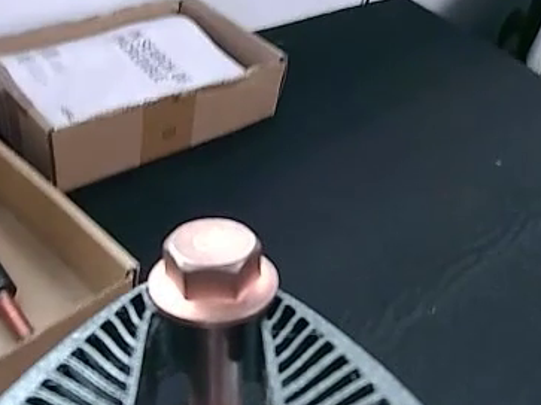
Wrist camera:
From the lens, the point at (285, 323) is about 114 millimeters away.
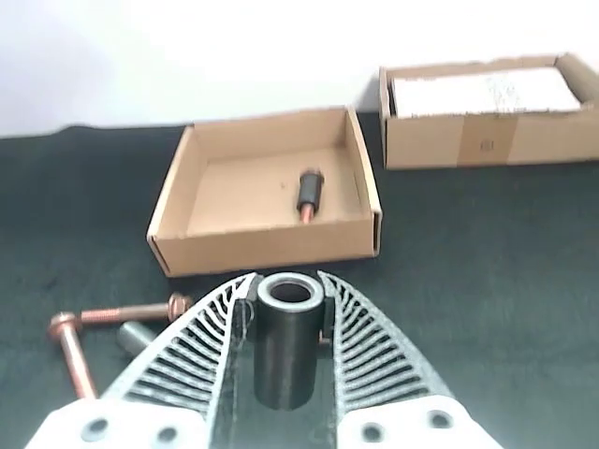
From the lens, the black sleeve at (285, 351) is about 121 millimeters away.
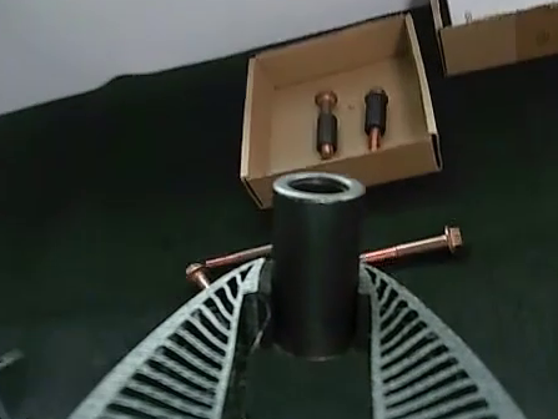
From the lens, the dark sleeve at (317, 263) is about 120 millimeters away.
